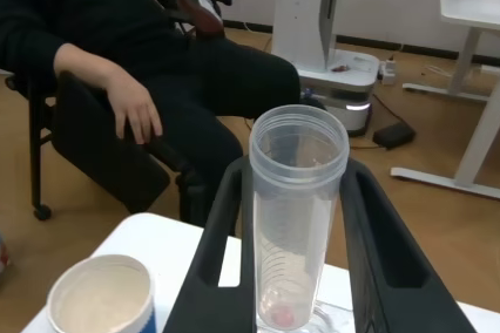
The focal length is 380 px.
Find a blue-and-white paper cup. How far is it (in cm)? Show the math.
Position in the image: (105, 315)
Opposite edges: (50, 321), (152, 312)
Apparent size = √((152 − 50)² + (321 − 312)²) = 102 px
Real size ≈ 7.1 cm
Depth = focal length × real size ÷ apparent size = 380 × 7.1 ÷ 102 = 26.5 cm
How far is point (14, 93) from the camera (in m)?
2.220
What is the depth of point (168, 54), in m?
1.024
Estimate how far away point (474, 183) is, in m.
1.693
